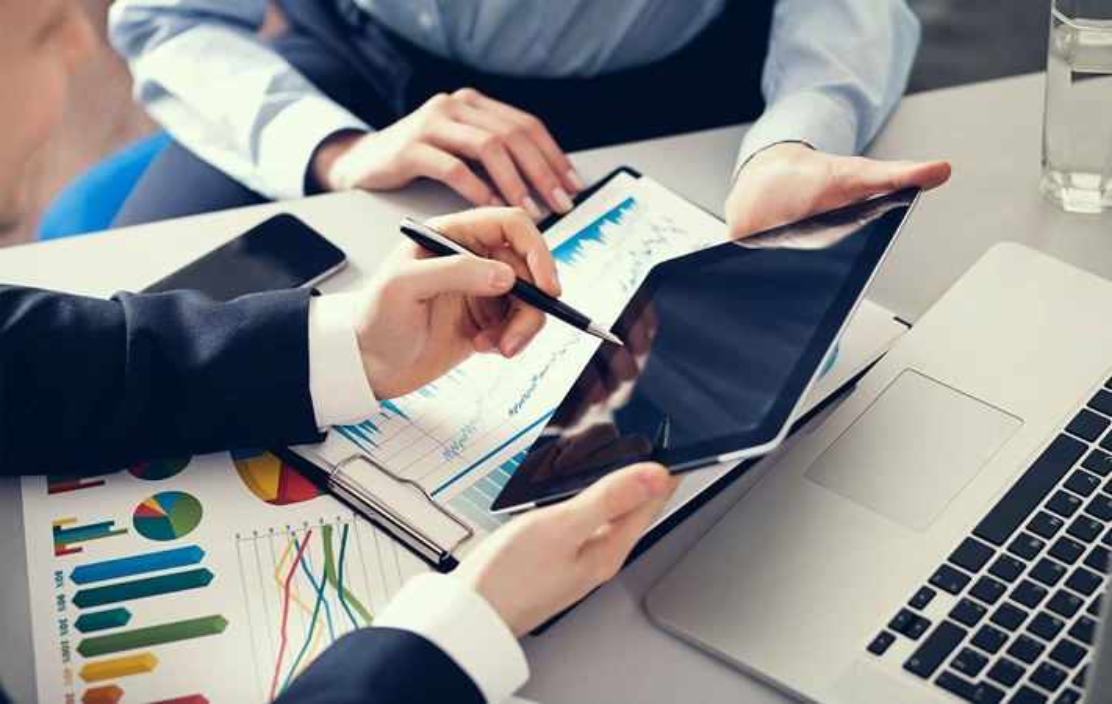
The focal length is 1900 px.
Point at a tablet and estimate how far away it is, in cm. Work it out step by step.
Location: (713, 352)
Edges: (495, 512), (917, 196)
Size in the image = √((917 - 495)² + (512 - 196)²) = 527 px
Physical size ≈ 27.8 cm
Depth = focal length × physical size / size in the image = 1900 × 27.8 / 527 = 100.2 cm
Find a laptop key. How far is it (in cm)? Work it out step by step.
Location: (1029, 490)
Edges: (984, 540), (1076, 440)
Size in the image = √((1076 - 984)² + (540 - 440)²) = 136 px
Physical size ≈ 7.2 cm
Depth = focal length × physical size / size in the image = 1900 × 7.2 / 136 = 100.6 cm
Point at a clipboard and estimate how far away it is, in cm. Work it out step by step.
Location: (421, 499)
Edges: (369, 518), (721, 227)
Size in the image = √((721 - 369)² + (518 - 227)²) = 457 px
Physical size ≈ 24.3 cm
Depth = focal length × physical size / size in the image = 1900 × 24.3 / 457 = 101.0 cm
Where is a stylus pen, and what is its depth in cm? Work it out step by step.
Location: (518, 285)
Edges: (402, 222), (621, 343)
Size in the image = √((621 - 402)² + (343 - 222)²) = 250 px
Physical size ≈ 13.9 cm
Depth = focal length × physical size / size in the image = 1900 × 13.9 / 250 = 105.6 cm
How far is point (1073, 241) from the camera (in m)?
1.178
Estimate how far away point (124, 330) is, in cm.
106.2
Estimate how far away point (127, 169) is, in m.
1.444
